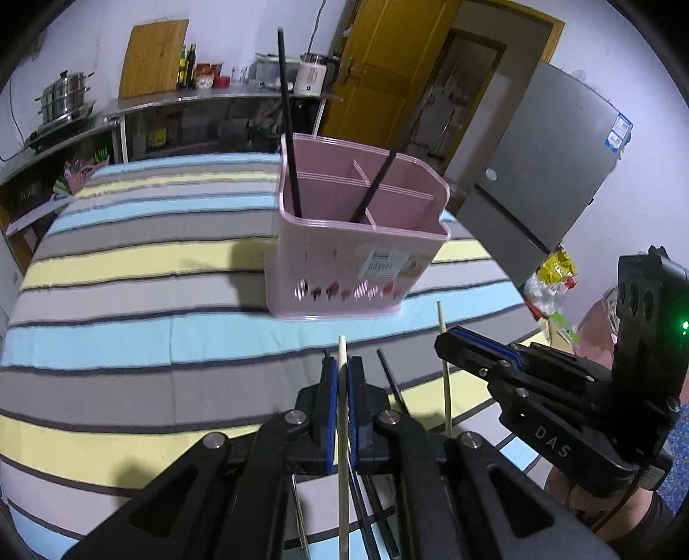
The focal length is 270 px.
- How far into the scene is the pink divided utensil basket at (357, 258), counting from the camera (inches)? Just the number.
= 8.1
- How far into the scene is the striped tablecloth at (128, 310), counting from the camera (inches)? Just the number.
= 7.5
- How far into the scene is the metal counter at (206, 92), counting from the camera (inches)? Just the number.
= 31.4
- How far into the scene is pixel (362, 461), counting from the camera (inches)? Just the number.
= 2.5
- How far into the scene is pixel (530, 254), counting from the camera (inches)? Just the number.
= 37.3
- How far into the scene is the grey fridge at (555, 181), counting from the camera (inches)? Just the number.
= 29.2
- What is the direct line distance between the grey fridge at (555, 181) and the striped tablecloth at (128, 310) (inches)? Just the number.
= 51.5
